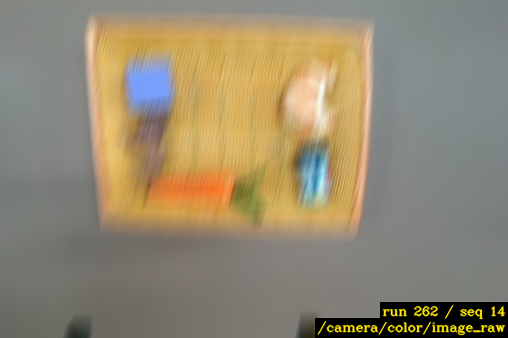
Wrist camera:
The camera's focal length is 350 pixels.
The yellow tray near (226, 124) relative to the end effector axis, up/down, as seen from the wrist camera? 14 cm up.
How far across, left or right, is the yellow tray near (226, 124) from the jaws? 3 cm to the right.
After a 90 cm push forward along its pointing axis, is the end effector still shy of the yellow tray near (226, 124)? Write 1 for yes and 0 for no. 0
